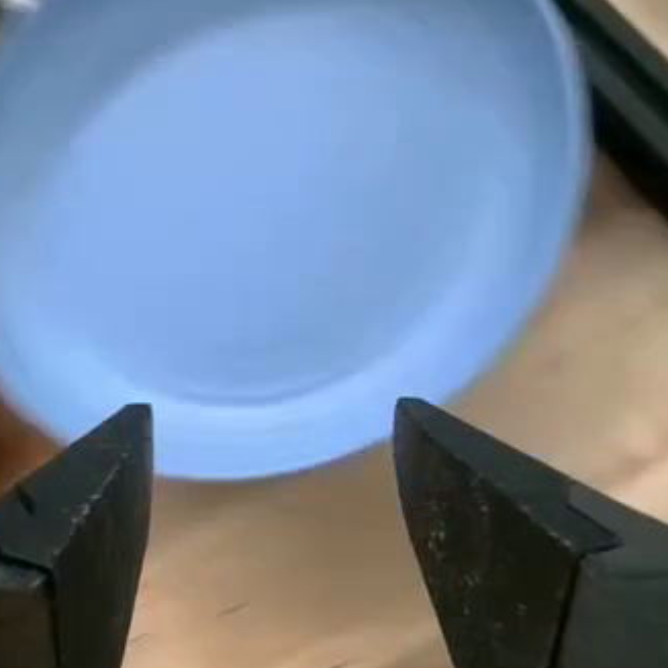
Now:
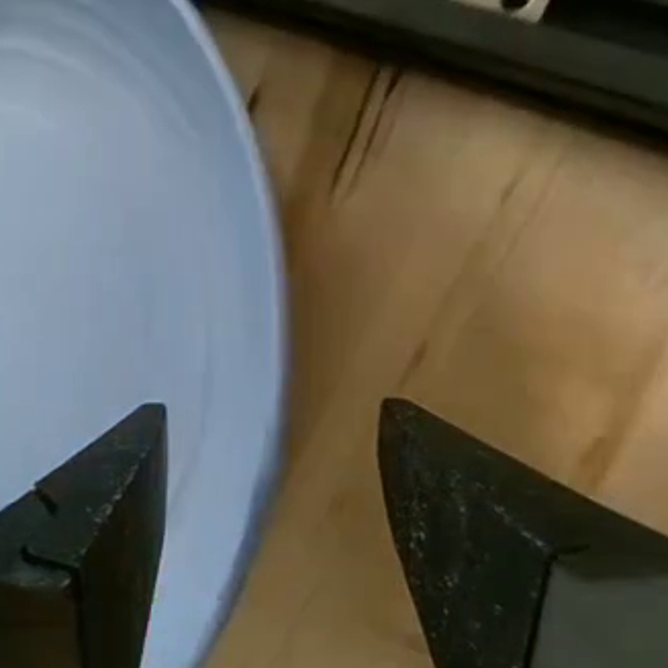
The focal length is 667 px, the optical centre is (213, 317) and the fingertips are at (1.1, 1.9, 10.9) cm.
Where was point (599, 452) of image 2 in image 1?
[624, 469]
